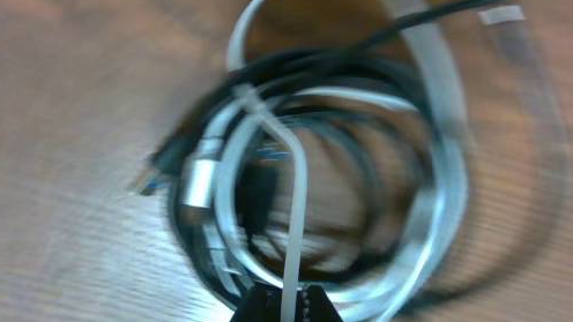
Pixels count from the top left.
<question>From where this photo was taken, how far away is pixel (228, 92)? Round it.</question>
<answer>Approximately 15 centimetres.</answer>
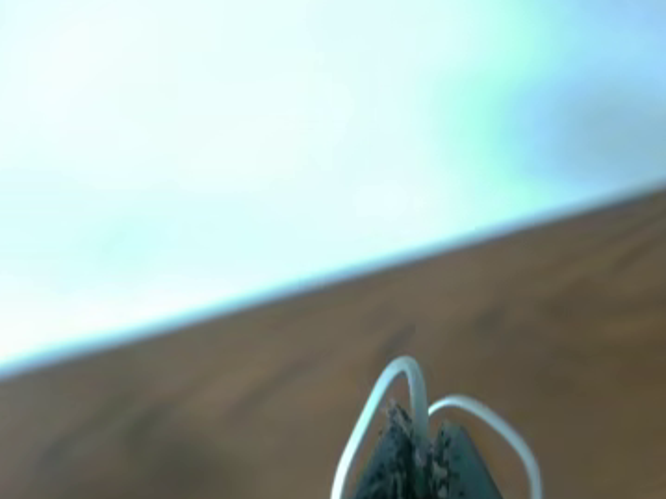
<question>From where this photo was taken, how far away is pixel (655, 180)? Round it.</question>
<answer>Approximately 46 centimetres.</answer>
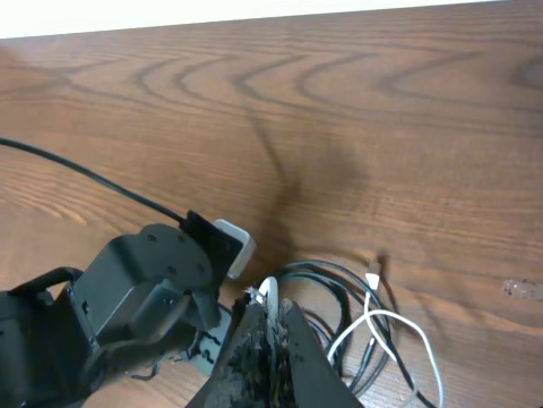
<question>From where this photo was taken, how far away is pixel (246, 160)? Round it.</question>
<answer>Approximately 48 centimetres.</answer>
